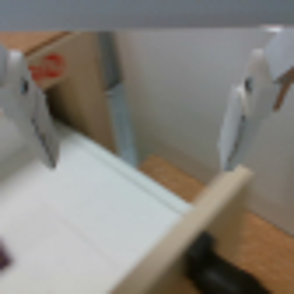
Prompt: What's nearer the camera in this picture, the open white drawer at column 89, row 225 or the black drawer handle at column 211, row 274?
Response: the black drawer handle

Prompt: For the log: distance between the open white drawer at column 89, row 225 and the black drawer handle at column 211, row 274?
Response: around 123 millimeters

